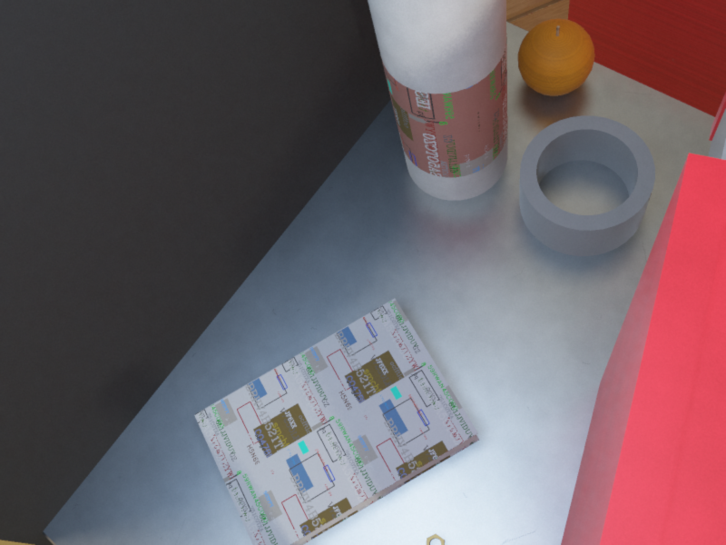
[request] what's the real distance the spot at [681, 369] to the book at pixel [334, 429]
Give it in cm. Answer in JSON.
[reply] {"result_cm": 36.0}
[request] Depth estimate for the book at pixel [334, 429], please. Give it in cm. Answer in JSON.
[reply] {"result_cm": 59.5}
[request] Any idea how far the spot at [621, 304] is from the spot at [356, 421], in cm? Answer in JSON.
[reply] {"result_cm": 22.4}
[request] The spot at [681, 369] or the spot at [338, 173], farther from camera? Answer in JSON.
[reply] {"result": "spot at [338, 173]"}
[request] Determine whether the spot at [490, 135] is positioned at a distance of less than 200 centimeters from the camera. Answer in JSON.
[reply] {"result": true}
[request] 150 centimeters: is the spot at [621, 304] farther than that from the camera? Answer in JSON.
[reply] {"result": false}
